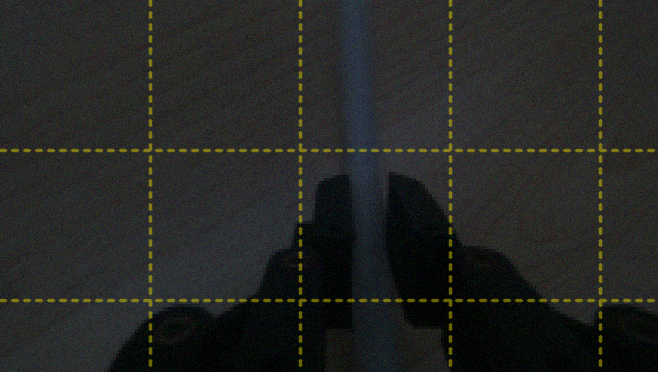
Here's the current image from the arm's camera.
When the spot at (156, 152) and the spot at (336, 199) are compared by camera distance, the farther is the spot at (156, 152).
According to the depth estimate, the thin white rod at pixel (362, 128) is 12.4 cm from the camera.
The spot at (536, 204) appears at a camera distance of 12.0 cm.
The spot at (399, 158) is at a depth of 12.1 cm.
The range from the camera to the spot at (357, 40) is 13.5 cm.
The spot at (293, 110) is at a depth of 12.7 cm.
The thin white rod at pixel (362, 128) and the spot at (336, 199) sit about 4.4 cm from each other.
